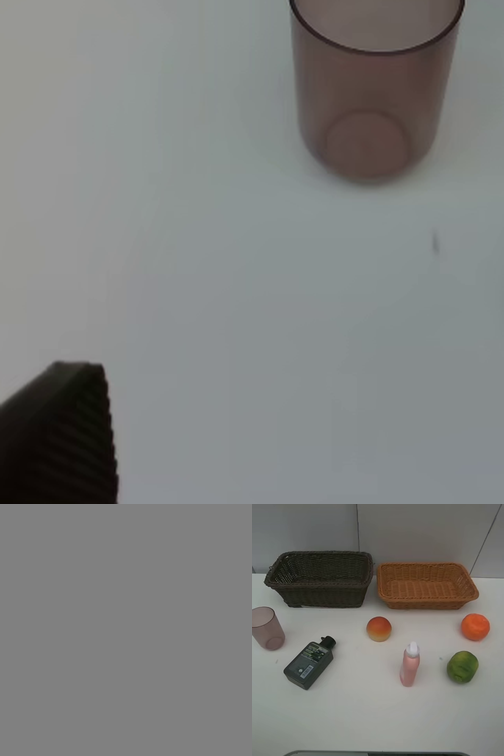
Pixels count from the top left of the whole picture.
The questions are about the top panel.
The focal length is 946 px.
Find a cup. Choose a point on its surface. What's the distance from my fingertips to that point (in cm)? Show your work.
Where the fingertips would meet: pixel (412, 386), depth ≈ 12.4 cm
Cup: pixel (374, 55), depth ≈ 35.4 cm
Forward = object depth − fingertip depth = 35.4 − 12.4 = 23.0 cm
Right of the fingertips ≈ -0.8 cm
Down from the fingertips ≈ -6.8 cm
Distance = √(forward² + right² + down²) = √(23.0² + (-0.8)² + (-6.8)²) = 24.0 cm
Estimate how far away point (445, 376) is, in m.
0.388
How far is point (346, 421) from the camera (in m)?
0.375
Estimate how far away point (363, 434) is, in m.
0.372
